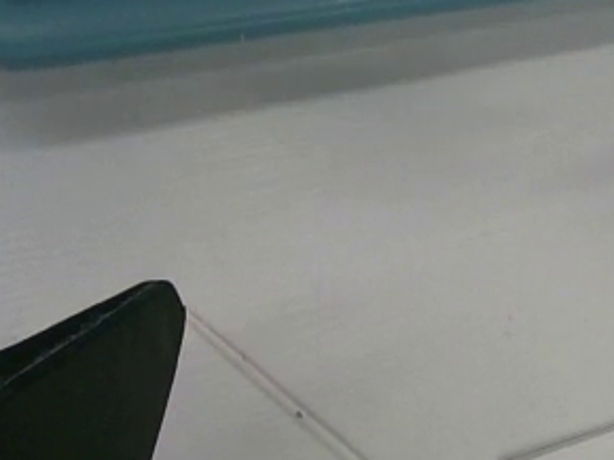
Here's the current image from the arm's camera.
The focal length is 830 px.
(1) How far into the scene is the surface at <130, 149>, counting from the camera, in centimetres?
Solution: ~34.8 centimetres
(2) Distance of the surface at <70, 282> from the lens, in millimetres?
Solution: ~340 millimetres
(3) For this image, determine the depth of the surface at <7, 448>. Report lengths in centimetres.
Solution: ~9.8 centimetres
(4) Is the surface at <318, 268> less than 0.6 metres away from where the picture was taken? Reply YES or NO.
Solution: YES
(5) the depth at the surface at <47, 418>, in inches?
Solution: ~4.2 inches
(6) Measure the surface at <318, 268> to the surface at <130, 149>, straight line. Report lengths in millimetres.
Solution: ~96 millimetres
